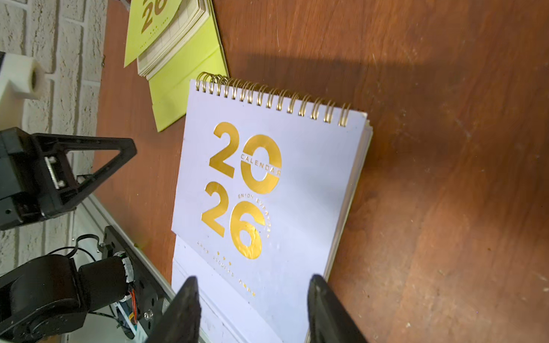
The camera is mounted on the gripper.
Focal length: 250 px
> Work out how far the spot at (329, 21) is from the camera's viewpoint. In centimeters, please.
18.5 centimeters
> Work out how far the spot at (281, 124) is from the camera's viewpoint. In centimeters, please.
15.2 centimeters
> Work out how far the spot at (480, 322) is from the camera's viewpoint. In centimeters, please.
15.0 centimeters
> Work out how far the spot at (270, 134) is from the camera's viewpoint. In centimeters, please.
15.8 centimeters
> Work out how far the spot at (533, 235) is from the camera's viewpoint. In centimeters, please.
13.4 centimeters
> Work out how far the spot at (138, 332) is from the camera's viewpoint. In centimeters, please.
38.3 centimeters
